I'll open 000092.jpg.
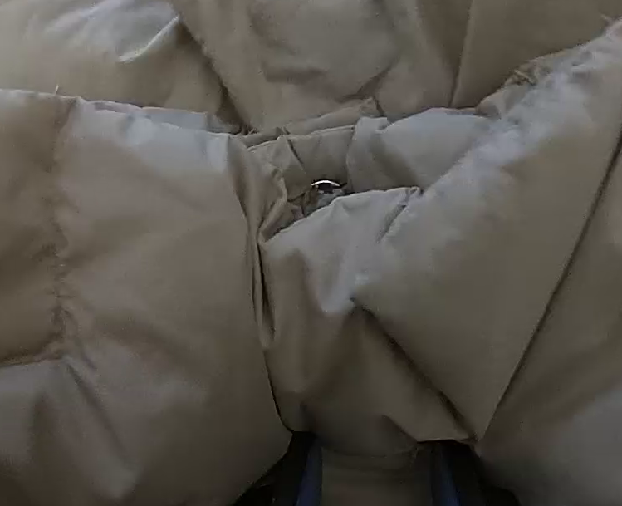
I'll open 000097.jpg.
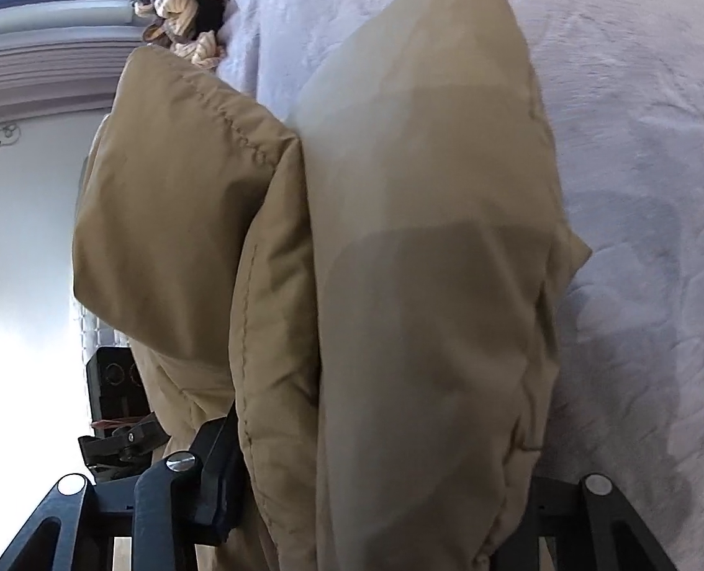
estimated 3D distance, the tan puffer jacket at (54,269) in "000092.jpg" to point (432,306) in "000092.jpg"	2.3 in
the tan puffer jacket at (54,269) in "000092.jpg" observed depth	2.7 in
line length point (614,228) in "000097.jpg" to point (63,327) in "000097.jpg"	79.4 in
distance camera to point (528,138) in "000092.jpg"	2.9 in
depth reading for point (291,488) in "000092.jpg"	3.3 in
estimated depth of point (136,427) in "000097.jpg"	9.1 in
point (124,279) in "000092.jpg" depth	2.9 in
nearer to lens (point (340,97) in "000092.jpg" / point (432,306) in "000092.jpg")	Point (432,306) in "000092.jpg"
